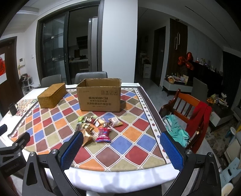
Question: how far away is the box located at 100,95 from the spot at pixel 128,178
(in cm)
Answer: 38.5 cm

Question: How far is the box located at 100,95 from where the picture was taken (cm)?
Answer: 45.8 cm

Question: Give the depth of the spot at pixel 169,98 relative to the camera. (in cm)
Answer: 226.8 cm

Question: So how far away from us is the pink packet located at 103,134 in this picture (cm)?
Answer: 34.8 cm

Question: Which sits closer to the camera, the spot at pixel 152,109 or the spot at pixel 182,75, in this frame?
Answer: the spot at pixel 152,109

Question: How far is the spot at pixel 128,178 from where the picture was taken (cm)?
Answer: 22.5 cm

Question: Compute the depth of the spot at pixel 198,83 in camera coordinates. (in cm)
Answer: 103.4 cm

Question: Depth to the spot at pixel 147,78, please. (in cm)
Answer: 363.5 cm

